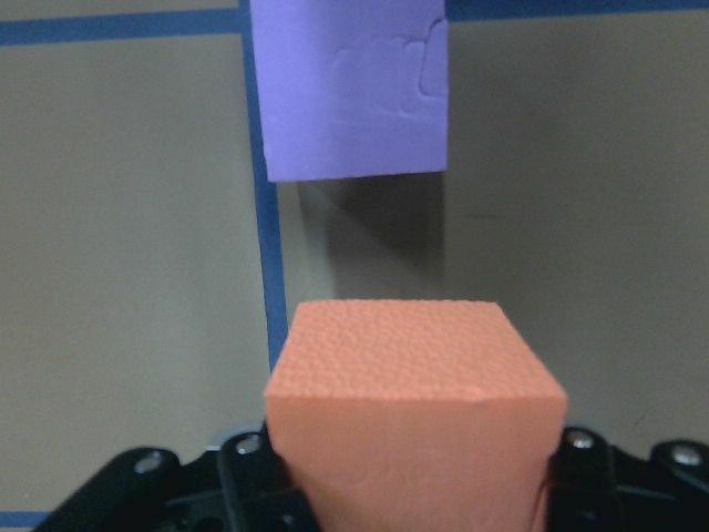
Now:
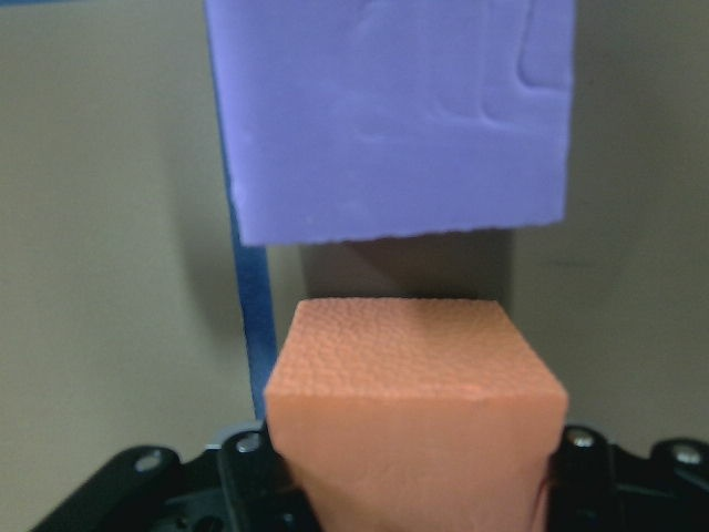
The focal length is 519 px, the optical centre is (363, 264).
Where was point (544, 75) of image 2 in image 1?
[433, 89]
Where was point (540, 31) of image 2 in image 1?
[430, 66]
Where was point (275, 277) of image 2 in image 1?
[283, 224]
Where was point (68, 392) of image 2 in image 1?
[136, 305]
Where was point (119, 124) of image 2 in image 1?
[181, 117]
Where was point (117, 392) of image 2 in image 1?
[171, 306]
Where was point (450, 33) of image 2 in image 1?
[382, 67]
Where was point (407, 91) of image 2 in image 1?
[359, 96]
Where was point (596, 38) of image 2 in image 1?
[497, 65]
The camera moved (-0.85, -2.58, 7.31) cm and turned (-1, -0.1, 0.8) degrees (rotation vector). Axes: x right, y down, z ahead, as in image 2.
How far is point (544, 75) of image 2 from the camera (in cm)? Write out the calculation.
In image 1: (433, 89)
Lens distortion: small
With the camera's turn undone = (433, 89) rotated by (1, 0.1, -0.8) degrees = (432, 78)
Disparity in x = 432 - 544 = -112 px
Pixels from centre = 432 - 363 = 69 px
Depth = (focal length * move right - pixels from centre * move ahead) / disparity = (519 * (-0.85) - 69 * 7.31) / (-112) = (-441.15 - 504.39) / (-112) = -945.54 / (-112) = 8.4 cm
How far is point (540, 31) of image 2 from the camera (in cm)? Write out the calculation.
In image 1: (430, 66)
Lens distortion: small
With the camera's turn undone = (430, 66) rotated by (1, 0.1, -0.8) degrees = (429, 55)
Disparity in x = 429 - 540 = -111 px
Pixels from centre = 429 - 363 = 66 px
Depth = (focal length * move right - pixels from centre * move ahead) / disparity = (519 * (-0.85) - 66 * 7.31) / (-111) = (-441.15 - 482.46) / (-111) = -923.61 / (-111) = 8.3 cm
